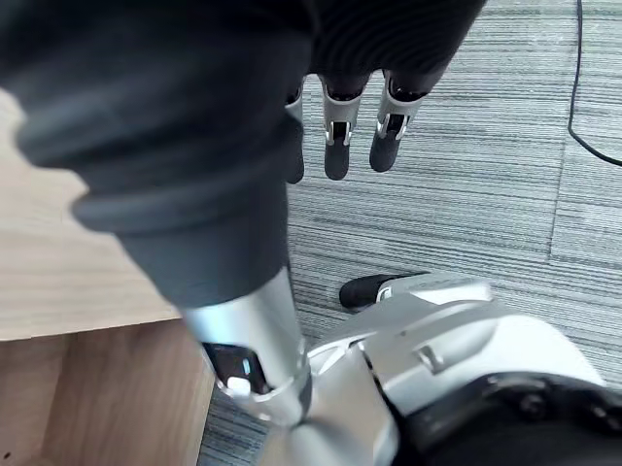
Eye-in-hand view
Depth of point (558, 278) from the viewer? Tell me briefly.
The distance from the camera to point (558, 278) is 50.8 cm.
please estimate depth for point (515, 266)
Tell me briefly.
The image puts point (515, 266) at a depth of 52.8 cm.
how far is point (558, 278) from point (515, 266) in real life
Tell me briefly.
Between point (515, 266) and point (558, 278), the distance is 6.7 cm.
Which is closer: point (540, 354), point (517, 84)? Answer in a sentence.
From the camera's viewpoint, the closer of point (540, 354) and point (517, 84) is point (540, 354).
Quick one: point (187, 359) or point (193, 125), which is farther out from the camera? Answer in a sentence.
Comparing how far point (193, 125) and point (187, 359) are from the camera, the farther is point (187, 359).
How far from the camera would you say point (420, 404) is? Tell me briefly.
Point (420, 404) is at a depth of 10.2 cm.
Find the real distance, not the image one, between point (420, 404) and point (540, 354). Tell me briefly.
Between point (420, 404) and point (540, 354), the distance is 4.2 cm.
